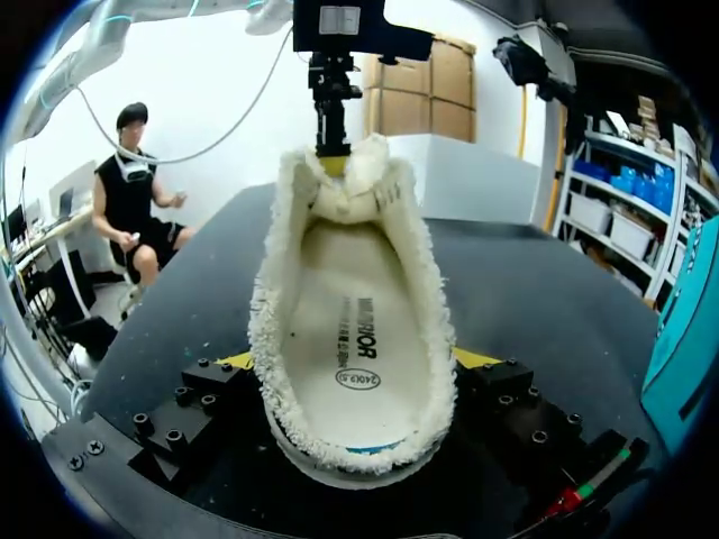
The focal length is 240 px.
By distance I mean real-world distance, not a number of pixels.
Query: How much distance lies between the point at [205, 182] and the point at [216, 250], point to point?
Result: 152.6 cm.
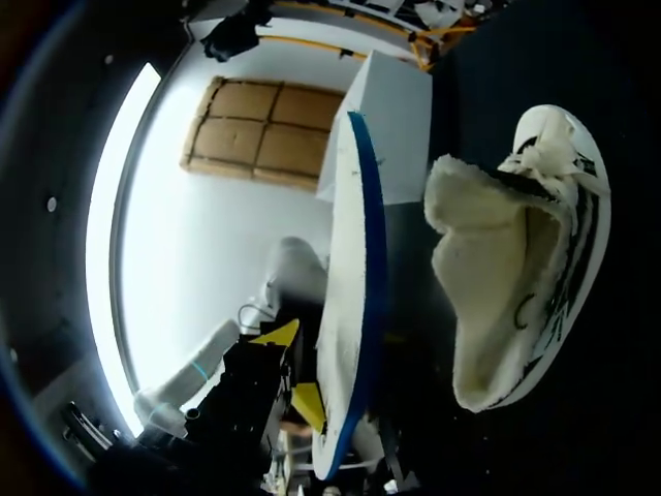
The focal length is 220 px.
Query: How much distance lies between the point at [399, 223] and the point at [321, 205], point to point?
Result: 116.7 cm.
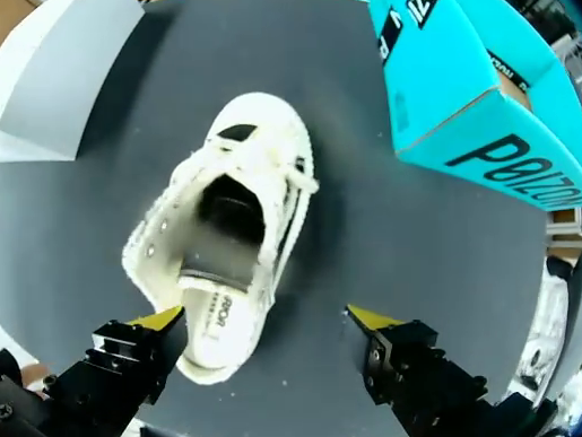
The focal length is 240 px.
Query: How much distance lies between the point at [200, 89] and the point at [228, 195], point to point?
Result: 15.9 cm.
